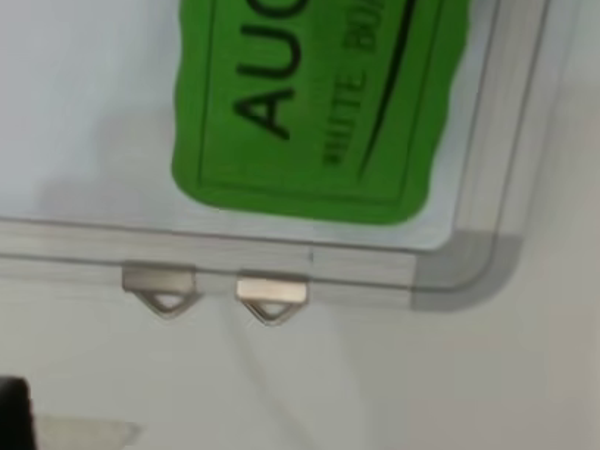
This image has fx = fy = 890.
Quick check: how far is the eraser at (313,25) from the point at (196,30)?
0.024 m
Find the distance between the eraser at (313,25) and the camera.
0.173 m
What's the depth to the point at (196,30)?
0.177 m
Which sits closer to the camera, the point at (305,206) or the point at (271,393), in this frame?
the point at (305,206)
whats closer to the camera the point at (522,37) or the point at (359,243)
the point at (522,37)
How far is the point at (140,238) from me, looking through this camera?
0.232 m
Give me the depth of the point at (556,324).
0.245 m
